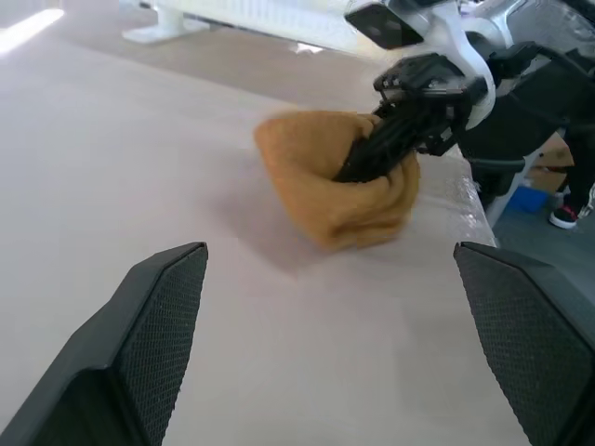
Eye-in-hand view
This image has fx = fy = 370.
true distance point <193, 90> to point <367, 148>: 23.1 cm
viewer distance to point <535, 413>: 6.9 cm
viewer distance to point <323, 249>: 21.1 cm
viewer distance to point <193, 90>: 37.2 cm
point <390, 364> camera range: 15.5 cm
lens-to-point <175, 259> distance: 8.3 cm
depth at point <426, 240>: 23.4 cm
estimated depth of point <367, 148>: 21.9 cm
